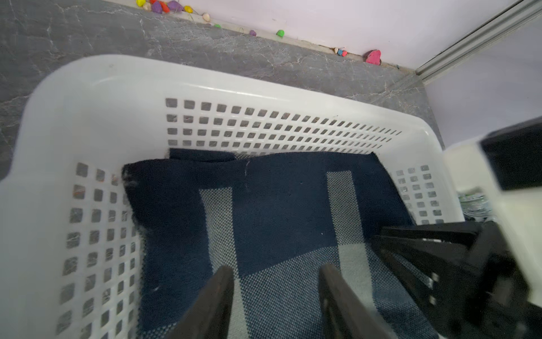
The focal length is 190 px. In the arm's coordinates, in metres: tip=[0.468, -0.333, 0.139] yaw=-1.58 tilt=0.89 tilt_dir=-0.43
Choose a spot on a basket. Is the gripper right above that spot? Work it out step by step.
Basket: at (115, 108)
Spot straight below the gripper: (228, 257)
Gap right in the picture ≈ -0.086 m
Gap up in the picture ≈ 0.082 m
Picture right, in the arm's axes = (cos(yaw), sin(yaw)) = (cos(-1.58), sin(-1.58)) = (-0.009, -1.000)
Picture up, in the arm's axes = (-sin(yaw), cos(yaw)) = (1.000, -0.009)
Move = gap right * picture right + gap up * picture up = -0.086 * (-0.009, -1.000) + 0.082 * (1.000, -0.009) = (0.083, 0.085) m
Goal = tip + move = (0.468, -0.333) + (0.083, 0.085) = (0.551, -0.248) m
Distance to move = sqrt(0.083^2 + 0.085^2) = 0.119 m
Lined up (within 0.02 m)? 0.119 >= 0.02, so no
